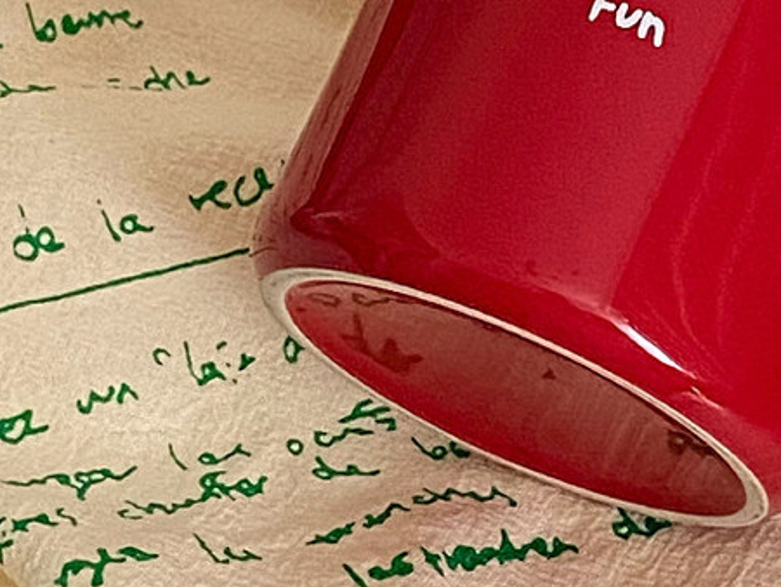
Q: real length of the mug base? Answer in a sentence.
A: Physically, the mug base is about 3.2 inches in length.
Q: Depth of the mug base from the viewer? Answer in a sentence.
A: Relative to the camera, the mug base sits at a depth of 16.6 inches.
